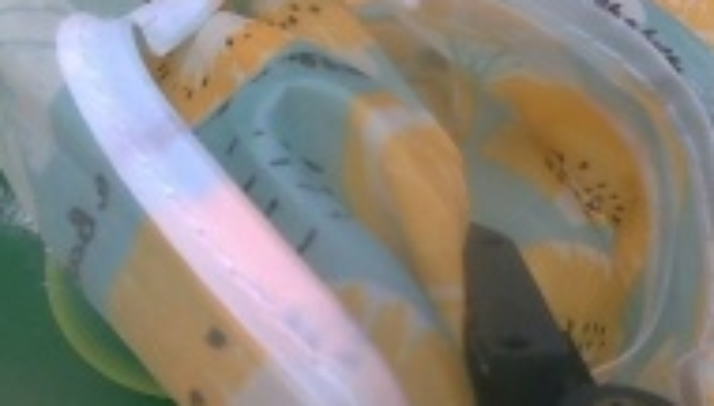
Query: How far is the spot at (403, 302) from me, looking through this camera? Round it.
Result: 8 cm
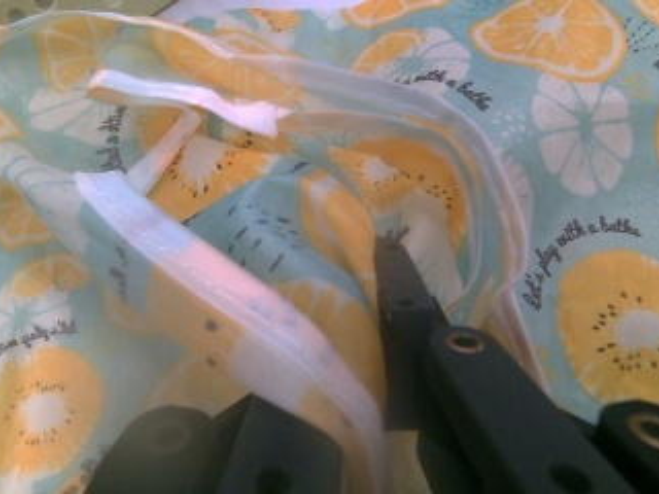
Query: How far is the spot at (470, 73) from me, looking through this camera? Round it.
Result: 16 cm
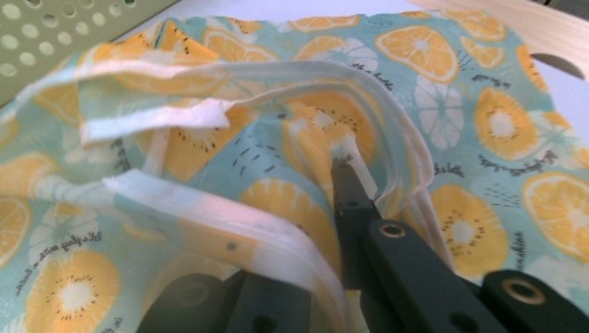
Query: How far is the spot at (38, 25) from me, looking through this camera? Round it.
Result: 21 cm
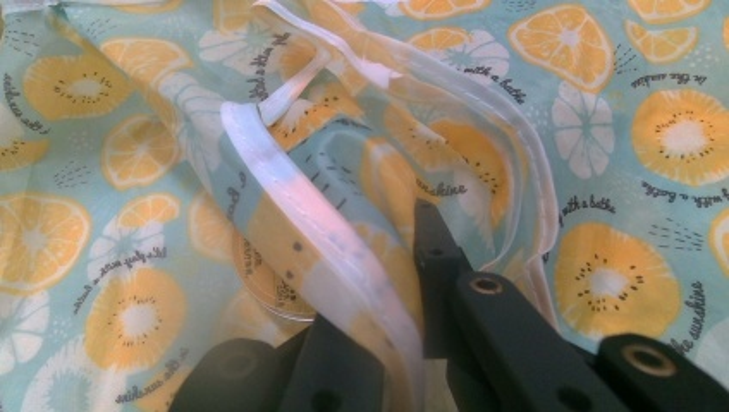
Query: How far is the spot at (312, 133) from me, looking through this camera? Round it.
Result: 13 cm
